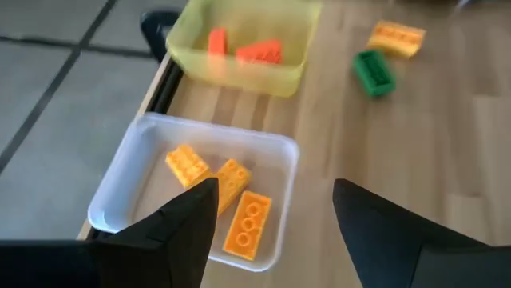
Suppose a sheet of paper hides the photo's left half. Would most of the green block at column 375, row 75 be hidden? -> no
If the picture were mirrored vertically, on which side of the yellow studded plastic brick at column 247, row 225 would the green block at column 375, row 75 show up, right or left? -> right
